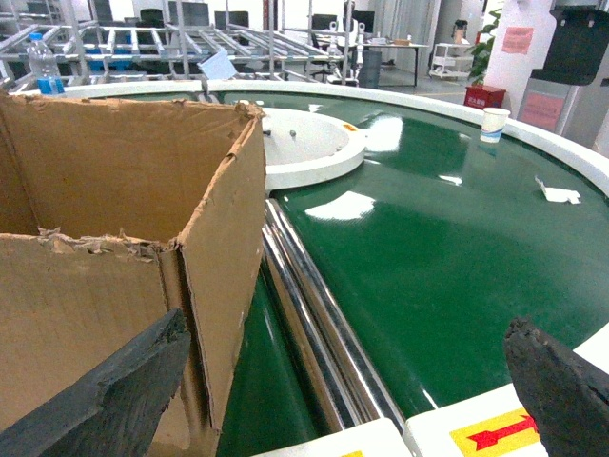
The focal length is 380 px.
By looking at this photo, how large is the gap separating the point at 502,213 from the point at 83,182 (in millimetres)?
712

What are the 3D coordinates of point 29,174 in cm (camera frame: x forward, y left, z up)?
(47.5, 35.4, 7.8)

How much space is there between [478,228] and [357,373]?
0.421 meters

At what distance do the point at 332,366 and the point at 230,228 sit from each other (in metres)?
0.181

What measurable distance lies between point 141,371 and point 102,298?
0.423 feet

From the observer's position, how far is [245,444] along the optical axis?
0.301 m

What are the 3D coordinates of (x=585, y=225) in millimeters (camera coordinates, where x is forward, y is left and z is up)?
(725, -522, 22)

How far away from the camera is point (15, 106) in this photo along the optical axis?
43.7cm

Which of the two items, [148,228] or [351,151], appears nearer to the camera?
[148,228]

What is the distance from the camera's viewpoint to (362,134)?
961 millimetres

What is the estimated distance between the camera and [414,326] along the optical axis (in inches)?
17.66

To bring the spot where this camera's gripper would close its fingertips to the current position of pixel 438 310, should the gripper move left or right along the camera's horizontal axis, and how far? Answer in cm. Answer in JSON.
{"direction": "right", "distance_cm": 14.8}

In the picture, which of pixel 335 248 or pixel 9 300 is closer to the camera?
pixel 9 300

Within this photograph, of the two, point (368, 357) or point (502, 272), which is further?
point (502, 272)

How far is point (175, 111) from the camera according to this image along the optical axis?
438 mm

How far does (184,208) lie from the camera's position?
1.636 ft

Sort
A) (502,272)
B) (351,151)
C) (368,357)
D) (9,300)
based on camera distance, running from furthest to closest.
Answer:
(351,151) > (502,272) > (368,357) > (9,300)

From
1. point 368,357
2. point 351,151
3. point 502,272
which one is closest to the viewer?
point 368,357

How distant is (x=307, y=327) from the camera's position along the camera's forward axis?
0.431 meters

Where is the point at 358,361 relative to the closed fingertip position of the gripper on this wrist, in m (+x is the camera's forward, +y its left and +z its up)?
(0.289, -0.039, -0.105)

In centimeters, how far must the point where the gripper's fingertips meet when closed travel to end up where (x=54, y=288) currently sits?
15.8

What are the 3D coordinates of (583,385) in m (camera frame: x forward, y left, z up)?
(0.074, -0.053, -0.029)

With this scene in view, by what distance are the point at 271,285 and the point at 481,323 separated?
0.264 metres

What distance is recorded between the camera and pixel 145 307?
18.5cm

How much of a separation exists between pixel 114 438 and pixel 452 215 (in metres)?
0.723

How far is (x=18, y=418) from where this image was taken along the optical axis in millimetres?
241

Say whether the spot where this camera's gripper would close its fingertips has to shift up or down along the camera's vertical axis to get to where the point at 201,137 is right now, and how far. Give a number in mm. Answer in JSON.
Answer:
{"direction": "up", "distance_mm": 140}
